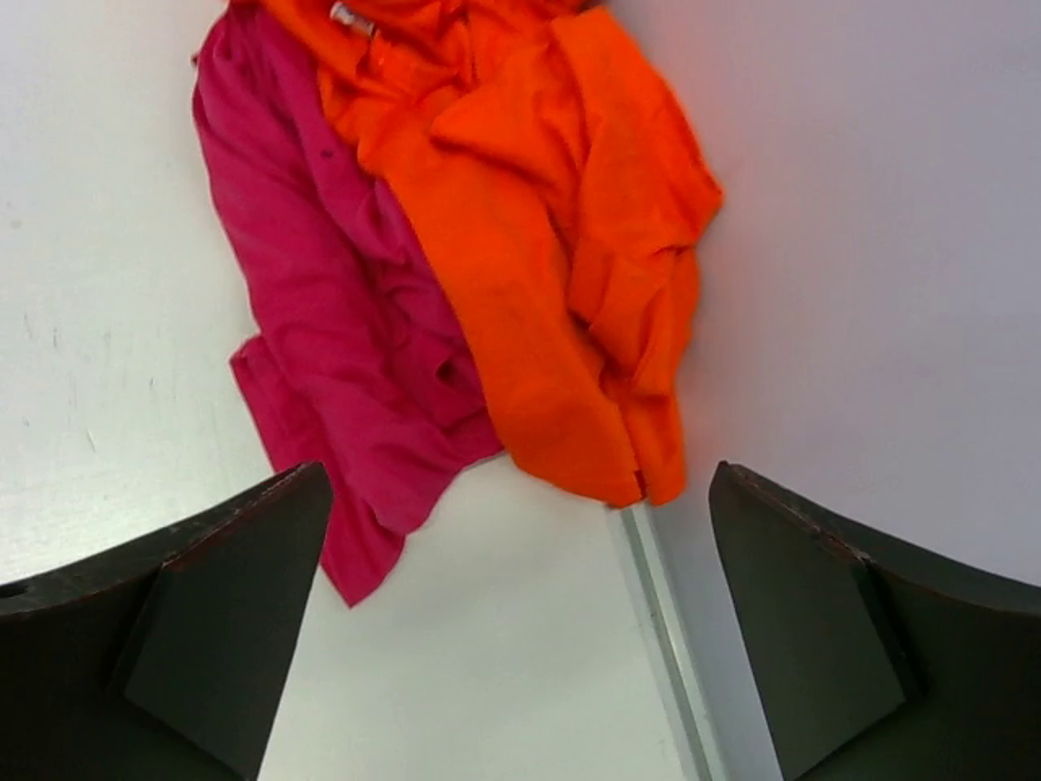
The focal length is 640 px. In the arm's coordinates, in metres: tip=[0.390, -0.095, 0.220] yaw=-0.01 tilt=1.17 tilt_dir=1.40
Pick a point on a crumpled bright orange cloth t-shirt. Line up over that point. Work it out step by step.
Crumpled bright orange cloth t-shirt: pixel (537, 244)
Where the gripper would land: (382, 529)
Gap right in the image: about 0.066 m
Gap up in the image: about 0.147 m
Image right, in the arm's axes = (cos(yaw), sin(yaw)) = (cos(-0.01), sin(-0.01)) = (1.000, -0.010)
Image up, in the arm's axes = (-sin(yaw), cos(yaw)) = (0.010, 1.000)
Move = gap right * image right + gap up * image up = 0.066 * (1.000, -0.010) + 0.147 * (0.010, 1.000) = (0.067, 0.146) m
Target = tip + move = (0.390, -0.095) + (0.067, 0.146) = (0.457, 0.051) m
Distance to move = sqrt(0.067^2 + 0.146^2) = 0.161 m
Lined up before moving (within 0.02 m)? 0.161 >= 0.02, so no
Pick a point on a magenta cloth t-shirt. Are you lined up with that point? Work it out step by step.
Magenta cloth t-shirt: pixel (326, 342)
Where the gripper would land: (382, 529)
Gap right in the image: about -0.036 m
Gap up in the image: about 0.095 m
Image right, in the arm's axes = (cos(yaw), sin(yaw)) = (cos(-0.01), sin(-0.01)) = (1.000, -0.010)
Image up, in the arm's axes = (-sin(yaw), cos(yaw)) = (0.010, 1.000)
Move = gap right * image right + gap up * image up = -0.036 * (1.000, -0.010) + 0.095 * (0.010, 1.000) = (-0.035, 0.095) m
Target = tip + move = (0.390, -0.095) + (-0.035, 0.095) = (0.355, 0.000) m
Distance to move = sqrt((-0.035)^2 + 0.095^2) = 0.101 m
Lined up (within 0.02 m)? 0.101 >= 0.02, so no
